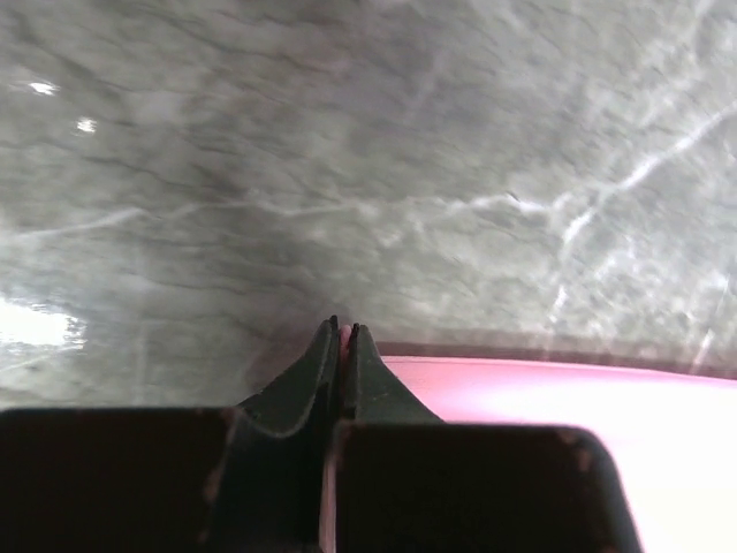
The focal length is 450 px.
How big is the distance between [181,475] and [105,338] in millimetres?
123

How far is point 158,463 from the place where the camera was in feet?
0.101

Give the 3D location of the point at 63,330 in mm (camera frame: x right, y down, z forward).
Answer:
(-88, 15, 129)

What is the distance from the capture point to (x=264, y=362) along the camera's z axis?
0.156 meters

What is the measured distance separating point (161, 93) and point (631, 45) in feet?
0.599

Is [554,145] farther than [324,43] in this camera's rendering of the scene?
Yes

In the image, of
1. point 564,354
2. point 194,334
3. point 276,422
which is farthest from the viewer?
point 564,354

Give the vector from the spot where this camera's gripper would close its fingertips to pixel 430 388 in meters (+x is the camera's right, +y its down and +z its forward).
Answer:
(0.032, 0.028, 0.039)

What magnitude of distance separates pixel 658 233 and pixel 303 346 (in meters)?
0.184

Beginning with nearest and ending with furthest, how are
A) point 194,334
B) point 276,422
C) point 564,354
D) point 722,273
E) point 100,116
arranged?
point 276,422 < point 100,116 < point 194,334 < point 564,354 < point 722,273

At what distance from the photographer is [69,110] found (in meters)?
0.116

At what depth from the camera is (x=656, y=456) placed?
10.20 inches

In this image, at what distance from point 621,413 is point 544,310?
0.087m

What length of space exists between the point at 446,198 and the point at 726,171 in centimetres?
17.0

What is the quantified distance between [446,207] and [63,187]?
12.2 centimetres

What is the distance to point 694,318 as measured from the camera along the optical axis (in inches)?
10.00

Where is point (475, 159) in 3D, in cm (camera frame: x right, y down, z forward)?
(4.1, -4.5, 16.9)

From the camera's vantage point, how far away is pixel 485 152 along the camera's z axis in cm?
16.9

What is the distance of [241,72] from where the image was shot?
130mm

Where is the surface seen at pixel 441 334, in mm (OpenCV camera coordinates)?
(30, 22, 184)

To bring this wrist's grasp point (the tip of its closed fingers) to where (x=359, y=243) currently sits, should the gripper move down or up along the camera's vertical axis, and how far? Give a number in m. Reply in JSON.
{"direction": "up", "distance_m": 0.030}

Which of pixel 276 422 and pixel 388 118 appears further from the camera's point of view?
pixel 388 118

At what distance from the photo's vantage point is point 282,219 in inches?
5.75

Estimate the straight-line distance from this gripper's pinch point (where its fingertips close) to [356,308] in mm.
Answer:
18

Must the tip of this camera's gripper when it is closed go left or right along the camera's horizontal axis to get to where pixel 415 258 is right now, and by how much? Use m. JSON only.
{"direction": "right", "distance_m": 0.024}

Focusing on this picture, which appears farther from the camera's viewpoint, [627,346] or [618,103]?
[627,346]

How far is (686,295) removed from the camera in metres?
0.245
